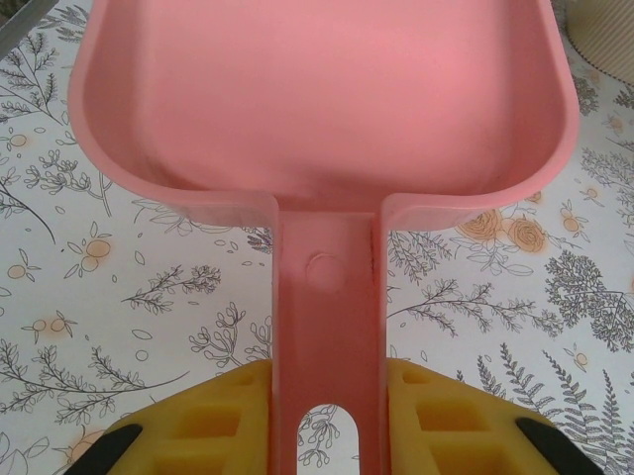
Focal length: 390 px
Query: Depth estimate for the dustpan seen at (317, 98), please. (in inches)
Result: 5.0 in
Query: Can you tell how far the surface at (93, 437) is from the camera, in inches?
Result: 7.5 in
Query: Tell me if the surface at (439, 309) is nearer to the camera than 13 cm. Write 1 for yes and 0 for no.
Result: 0
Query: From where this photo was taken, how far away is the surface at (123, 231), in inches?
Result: 9.2 in
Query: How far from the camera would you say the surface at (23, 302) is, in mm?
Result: 208 mm
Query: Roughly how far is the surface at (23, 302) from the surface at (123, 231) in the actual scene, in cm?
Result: 6.3 cm
